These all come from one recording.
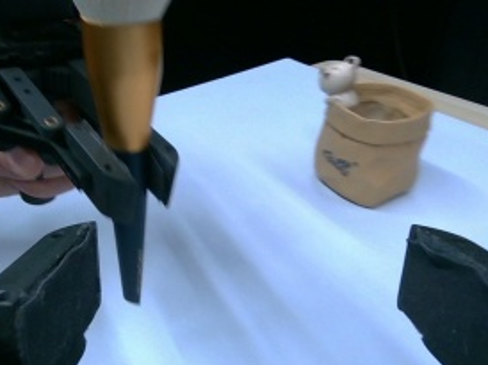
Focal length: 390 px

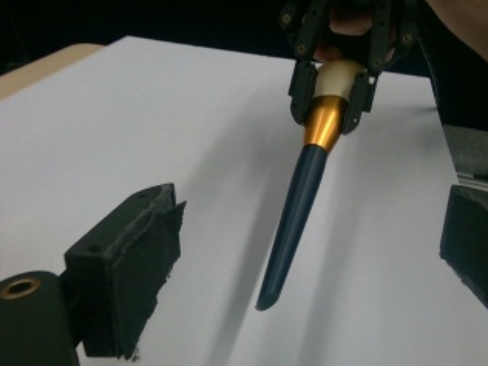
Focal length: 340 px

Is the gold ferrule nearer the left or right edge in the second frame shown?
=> right
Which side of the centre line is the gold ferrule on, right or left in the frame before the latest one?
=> left
